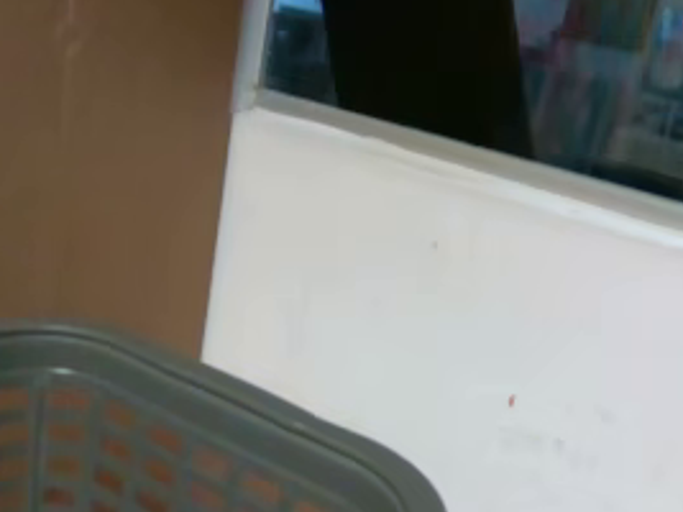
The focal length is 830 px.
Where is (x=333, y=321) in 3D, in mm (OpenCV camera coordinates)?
(-7, 67, 854)

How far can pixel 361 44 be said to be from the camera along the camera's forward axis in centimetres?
81.1

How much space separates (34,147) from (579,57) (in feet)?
1.48

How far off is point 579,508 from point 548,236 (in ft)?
0.83

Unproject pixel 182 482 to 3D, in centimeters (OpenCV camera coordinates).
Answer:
(-9.1, 13.1, 47.8)

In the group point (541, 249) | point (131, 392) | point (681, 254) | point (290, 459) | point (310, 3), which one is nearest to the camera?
point (290, 459)

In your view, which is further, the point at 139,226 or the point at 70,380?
the point at 139,226

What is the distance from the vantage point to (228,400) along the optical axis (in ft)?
1.52

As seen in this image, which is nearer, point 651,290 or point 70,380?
point 70,380

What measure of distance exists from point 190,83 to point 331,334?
283 mm

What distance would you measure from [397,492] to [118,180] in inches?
17.03

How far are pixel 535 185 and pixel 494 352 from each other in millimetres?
158

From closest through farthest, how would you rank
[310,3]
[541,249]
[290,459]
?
[290,459] < [541,249] < [310,3]

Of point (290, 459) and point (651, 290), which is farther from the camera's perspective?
point (651, 290)

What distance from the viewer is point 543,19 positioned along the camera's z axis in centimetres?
72.2

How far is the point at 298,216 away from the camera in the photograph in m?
0.85

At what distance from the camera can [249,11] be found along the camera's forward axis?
81.8 cm

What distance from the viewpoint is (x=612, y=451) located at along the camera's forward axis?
2.402ft

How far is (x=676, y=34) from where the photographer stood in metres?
0.67

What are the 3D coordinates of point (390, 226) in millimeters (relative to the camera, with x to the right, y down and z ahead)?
(48, -28, 807)

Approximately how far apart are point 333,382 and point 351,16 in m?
0.37

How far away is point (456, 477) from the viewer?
2.668 feet

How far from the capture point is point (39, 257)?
67.9 cm
